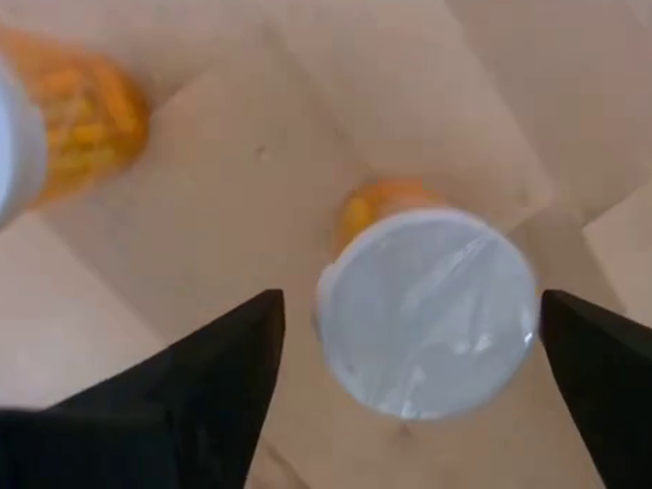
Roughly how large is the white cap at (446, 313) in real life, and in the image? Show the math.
Actual size: about 4.8 cm
Edges: (318, 313), (537, 313)
Size in the image = 537 - 318 = 219 px
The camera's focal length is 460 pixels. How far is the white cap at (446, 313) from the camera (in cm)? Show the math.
Distance from the camera = focal length * actual size / size in the image = 460 * 4.8 / 219 = 10.1 cm
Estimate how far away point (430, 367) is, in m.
0.101
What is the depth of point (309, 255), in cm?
15.8
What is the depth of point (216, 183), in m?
0.149
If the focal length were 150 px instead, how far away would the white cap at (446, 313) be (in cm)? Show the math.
Distance from the camera = focal length * actual size / size in the image = 150 * 4.8 / 219 = 3.3 cm
